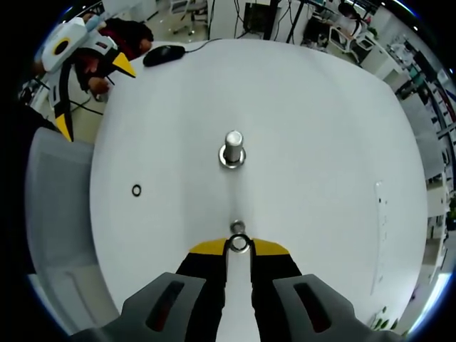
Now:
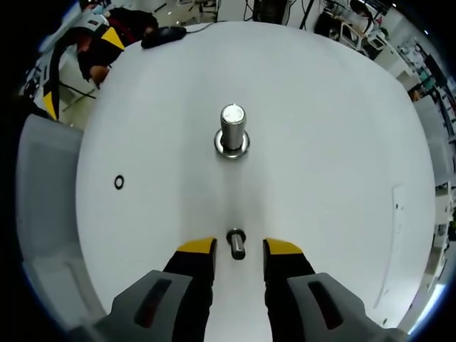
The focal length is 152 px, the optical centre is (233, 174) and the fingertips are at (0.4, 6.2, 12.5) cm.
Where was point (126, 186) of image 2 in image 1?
[143, 194]
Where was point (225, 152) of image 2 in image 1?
[227, 163]
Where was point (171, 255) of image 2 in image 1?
[183, 257]
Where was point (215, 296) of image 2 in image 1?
[227, 297]
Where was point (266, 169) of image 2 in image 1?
[259, 175]
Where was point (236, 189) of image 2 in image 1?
[236, 193]
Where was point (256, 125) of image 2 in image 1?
[250, 136]
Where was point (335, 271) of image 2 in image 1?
[324, 264]
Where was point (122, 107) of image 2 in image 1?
[132, 124]
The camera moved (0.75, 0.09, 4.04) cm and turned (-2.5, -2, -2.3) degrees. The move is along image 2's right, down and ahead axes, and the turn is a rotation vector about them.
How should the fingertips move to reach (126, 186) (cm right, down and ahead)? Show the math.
In image 1: (143, 194)
Lens distortion: too large to triangulate
Estimated depth ~ 15.4 cm
Right of the camera ~ -13.3 cm
Down from the camera ~ 1.6 cm
Offset = (right, down, depth) - fingertips = (-13.3, 1.6, 15.4) - (0.4, 6.2, 12.5) = (-13.7, -4.6, 2.9) cm
Would the fingertips close on that exact spot? no
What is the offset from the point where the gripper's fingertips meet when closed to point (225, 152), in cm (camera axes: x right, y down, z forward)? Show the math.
In image 1: (227, 163)
Lens distortion: small
Without the rotation = (227, 163) rotated by (2.5, 2, 2.3) degrees = (233, 156)
Shift in x = 233 - 225 = 8 px, too small to triangulate
Estimated depth ~ 14.8 cm
Right of the camera = (x - centre x) * depth / focal length = (225 - 233) * 14.8 / 152 = -0.8 cm
Down from the camera = (y - centre y) * depth / focal length = (152 - 174) * 14.8 / 152 = -2.1 cm
Offset = (right, down, depth) - fingertips = (-0.8, -2.1, 14.8) - (0.4, 6.2, 12.5) = (-1.2, -8.3, 2.3) cm
Would the fingertips close on that exact spot? no
